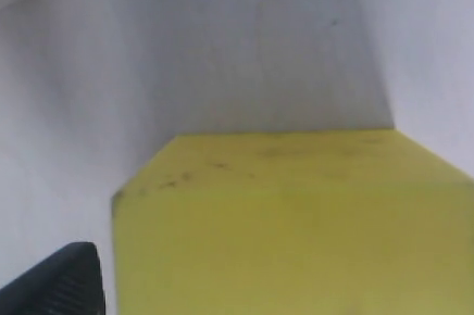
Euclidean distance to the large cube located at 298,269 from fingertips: 3.7 centimeters
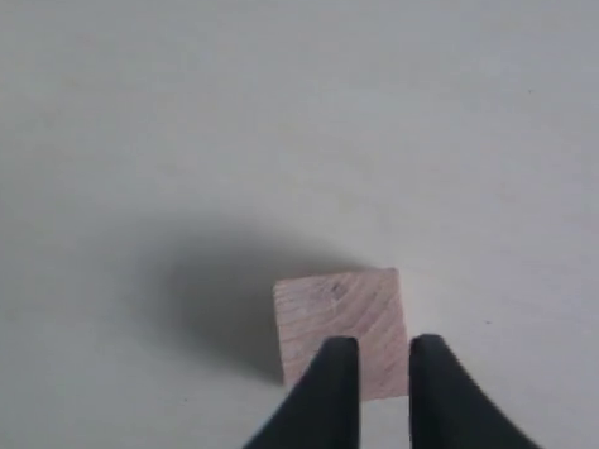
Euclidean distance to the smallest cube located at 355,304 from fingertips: 6.7 centimeters
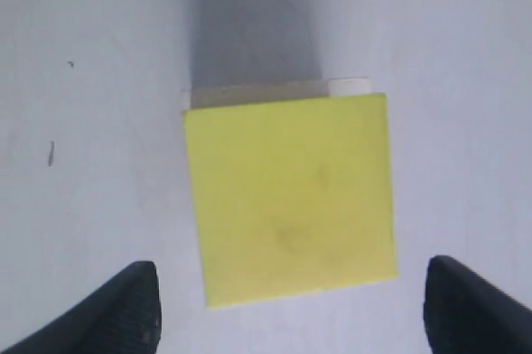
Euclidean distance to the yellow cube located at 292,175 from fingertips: 3.3 centimeters
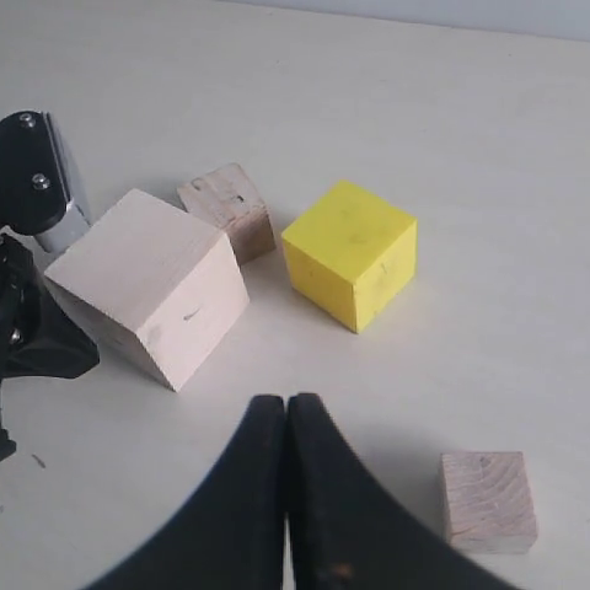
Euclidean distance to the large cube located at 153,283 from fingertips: 23.9 centimeters
